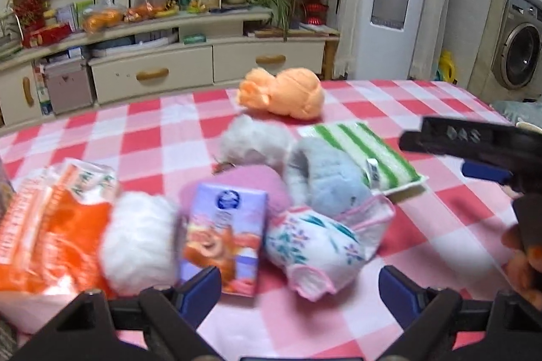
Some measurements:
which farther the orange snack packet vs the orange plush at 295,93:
the orange plush
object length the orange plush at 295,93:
10 centimetres
